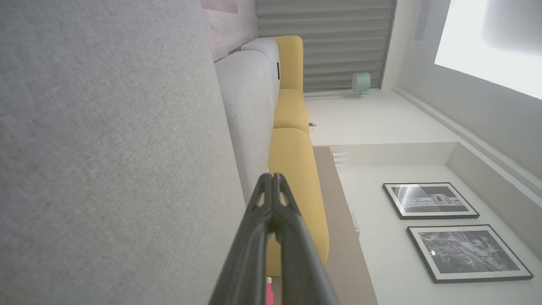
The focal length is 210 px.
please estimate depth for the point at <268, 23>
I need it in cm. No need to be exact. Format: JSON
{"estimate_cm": 326}
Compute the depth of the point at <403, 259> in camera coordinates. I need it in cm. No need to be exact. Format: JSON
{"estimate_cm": 134}
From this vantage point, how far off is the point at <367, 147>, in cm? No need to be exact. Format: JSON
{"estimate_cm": 210}
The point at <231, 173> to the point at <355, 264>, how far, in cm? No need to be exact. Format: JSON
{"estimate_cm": 97}
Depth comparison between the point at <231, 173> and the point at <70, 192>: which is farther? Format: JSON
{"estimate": "point at <231, 173>"}
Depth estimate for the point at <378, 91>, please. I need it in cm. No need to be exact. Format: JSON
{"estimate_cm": 360}
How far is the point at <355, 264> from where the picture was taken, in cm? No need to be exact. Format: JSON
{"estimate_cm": 106}
